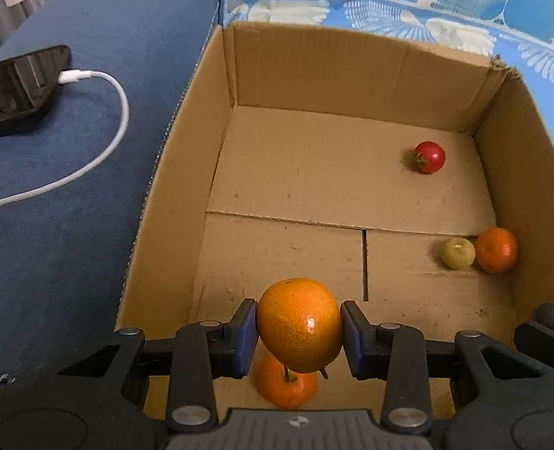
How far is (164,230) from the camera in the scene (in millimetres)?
217

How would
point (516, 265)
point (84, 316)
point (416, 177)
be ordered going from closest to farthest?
1. point (84, 316)
2. point (516, 265)
3. point (416, 177)

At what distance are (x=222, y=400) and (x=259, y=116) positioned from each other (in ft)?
0.86

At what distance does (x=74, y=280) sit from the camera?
0.657ft

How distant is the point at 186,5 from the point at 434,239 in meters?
0.36

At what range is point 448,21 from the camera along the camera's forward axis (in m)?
0.51

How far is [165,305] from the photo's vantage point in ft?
0.72

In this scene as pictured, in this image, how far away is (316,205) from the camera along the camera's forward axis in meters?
0.32

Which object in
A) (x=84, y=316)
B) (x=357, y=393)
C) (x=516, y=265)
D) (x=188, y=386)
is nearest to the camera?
(x=188, y=386)

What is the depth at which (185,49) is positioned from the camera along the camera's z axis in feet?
1.13

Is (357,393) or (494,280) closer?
(357,393)

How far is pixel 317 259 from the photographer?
0.29 meters

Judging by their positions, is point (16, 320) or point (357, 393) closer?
point (16, 320)

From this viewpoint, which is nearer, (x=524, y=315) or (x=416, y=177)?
(x=524, y=315)

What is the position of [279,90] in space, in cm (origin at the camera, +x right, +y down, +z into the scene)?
(0.1, -13.2, 34.7)

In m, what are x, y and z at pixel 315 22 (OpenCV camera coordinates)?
(0.057, -0.319, 0.516)

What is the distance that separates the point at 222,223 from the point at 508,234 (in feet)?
0.78

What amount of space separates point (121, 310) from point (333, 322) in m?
0.10

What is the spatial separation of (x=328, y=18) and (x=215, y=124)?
34.3 cm

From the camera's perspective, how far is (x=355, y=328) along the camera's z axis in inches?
4.43

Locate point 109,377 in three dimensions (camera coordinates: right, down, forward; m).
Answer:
(-0.038, 0.034, 0.071)

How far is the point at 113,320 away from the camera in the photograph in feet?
0.76

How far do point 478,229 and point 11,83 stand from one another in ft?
1.30
